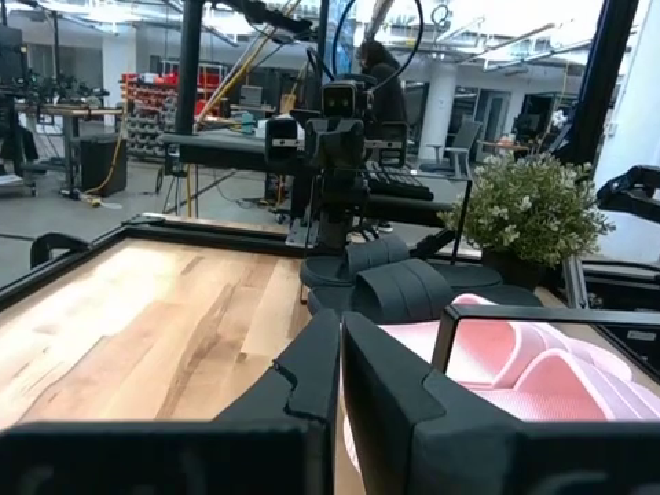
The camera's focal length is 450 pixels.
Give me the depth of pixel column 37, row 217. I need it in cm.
342.3
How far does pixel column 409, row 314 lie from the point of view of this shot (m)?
0.472
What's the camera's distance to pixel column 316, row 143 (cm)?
55.1
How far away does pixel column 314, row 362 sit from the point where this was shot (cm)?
7.5
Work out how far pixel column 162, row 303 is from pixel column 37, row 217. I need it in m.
3.617
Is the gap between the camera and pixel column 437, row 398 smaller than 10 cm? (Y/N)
Y.
